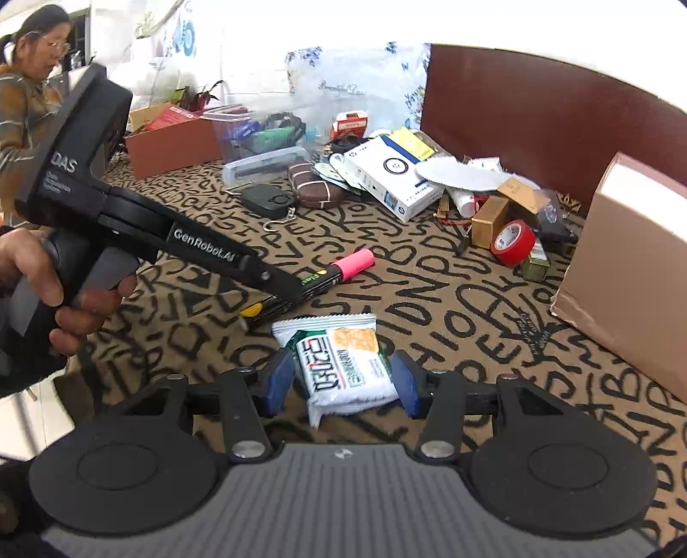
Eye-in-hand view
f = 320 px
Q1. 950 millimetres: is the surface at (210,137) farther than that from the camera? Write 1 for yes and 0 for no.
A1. 0

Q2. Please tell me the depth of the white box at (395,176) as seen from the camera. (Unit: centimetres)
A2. The camera is 37.7 centimetres from the white box at (395,176).

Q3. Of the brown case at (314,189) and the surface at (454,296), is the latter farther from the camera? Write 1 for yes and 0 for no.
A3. 0

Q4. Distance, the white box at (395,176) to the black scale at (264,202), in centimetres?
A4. That's roughly 16.8 centimetres.

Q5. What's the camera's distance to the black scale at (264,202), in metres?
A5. Roughly 0.393 metres from the viewpoint.

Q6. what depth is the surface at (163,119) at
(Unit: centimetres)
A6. About 58.5 centimetres.

